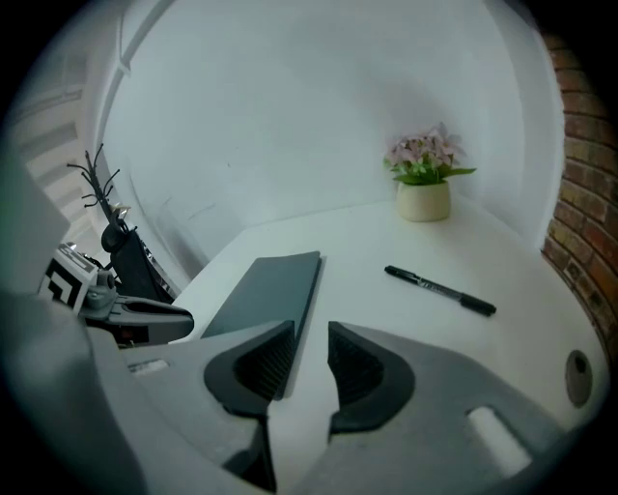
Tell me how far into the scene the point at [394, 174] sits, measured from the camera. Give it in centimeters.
36.9 cm
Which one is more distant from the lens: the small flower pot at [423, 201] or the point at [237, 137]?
the point at [237, 137]
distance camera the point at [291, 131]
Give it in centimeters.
37.0 cm
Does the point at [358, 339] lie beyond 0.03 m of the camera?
yes
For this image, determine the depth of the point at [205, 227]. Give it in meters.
0.683 m
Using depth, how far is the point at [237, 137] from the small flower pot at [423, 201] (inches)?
23.2 in
